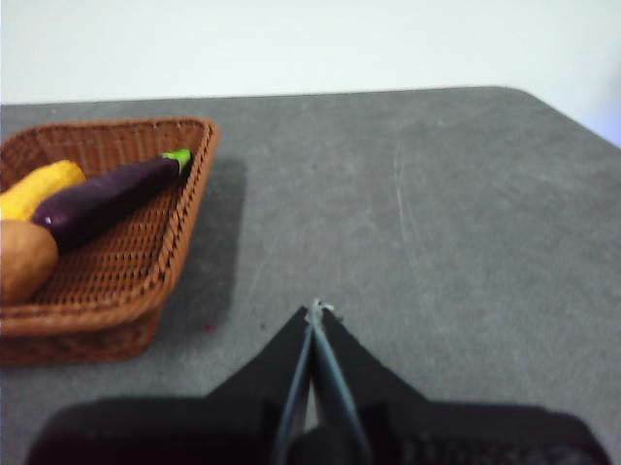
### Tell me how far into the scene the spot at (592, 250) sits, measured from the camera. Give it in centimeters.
Somewhere near 36.4 cm.

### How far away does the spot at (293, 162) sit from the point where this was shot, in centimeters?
50.6 cm.

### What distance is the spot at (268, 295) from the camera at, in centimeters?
The depth is 32.2 cm.

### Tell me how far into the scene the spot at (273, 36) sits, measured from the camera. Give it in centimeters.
Looks like 67.1 cm.

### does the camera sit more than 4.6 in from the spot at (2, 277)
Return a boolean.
true

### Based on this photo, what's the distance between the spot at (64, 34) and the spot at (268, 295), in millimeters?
571 mm

